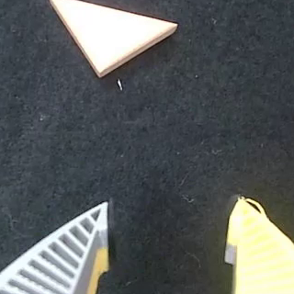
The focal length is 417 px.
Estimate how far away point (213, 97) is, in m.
0.164
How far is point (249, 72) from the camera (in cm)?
16.6
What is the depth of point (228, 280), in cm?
15.5
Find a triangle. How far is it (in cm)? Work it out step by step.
Pixel: (112, 29)
Opposite edges: (97, 75), (113, 8)
Span in the image = √((113 − 97)² + (75 − 8)²) = 69 px
Actual span ≈ 2.6 cm
Depth = focal length × actual span ÷ span in the image = 417 × 2.6 ÷ 69 = 15.7 cm
